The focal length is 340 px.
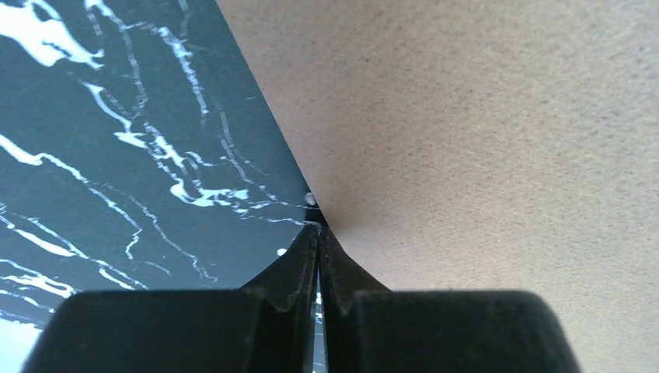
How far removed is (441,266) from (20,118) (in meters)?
0.177

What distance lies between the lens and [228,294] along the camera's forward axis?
0.033m

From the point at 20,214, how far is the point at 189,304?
176 millimetres

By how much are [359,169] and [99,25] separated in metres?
0.085

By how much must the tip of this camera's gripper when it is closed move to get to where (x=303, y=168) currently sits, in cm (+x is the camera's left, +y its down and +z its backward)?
(0.5, -2.5, 3.0)

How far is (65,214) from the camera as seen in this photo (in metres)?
0.151

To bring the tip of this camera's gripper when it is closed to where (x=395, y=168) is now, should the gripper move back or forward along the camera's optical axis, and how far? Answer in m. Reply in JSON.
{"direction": "back", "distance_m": 0.034}

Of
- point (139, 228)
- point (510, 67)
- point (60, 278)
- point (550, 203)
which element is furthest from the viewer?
point (60, 278)

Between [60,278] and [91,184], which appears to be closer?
[91,184]

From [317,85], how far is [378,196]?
5.0cm

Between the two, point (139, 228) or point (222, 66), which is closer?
point (222, 66)

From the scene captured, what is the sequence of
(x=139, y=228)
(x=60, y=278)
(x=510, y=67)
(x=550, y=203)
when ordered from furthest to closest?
(x=60, y=278) → (x=139, y=228) → (x=550, y=203) → (x=510, y=67)

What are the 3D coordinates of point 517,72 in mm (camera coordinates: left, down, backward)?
(-51, -31, -88)

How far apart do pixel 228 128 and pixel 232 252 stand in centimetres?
7.7

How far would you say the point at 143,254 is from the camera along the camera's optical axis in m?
0.173

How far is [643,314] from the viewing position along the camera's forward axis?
17.0cm

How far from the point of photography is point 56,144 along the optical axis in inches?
4.72

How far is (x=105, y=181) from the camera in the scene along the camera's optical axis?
0.133 m

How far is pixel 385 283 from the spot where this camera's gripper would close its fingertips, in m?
0.054

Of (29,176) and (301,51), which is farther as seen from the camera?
(29,176)

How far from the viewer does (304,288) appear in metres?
0.079

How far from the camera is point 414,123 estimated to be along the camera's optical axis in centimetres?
10.1

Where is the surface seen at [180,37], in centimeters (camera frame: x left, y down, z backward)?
(3.8, -4.0, -8.8)

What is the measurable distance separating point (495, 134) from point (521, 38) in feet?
0.098

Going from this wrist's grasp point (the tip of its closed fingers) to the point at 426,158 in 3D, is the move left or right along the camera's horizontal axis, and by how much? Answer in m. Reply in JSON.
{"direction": "right", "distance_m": 0.036}

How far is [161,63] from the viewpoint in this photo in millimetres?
94

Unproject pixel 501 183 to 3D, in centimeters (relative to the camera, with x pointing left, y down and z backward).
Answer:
(-6.3, -0.2, -11.8)
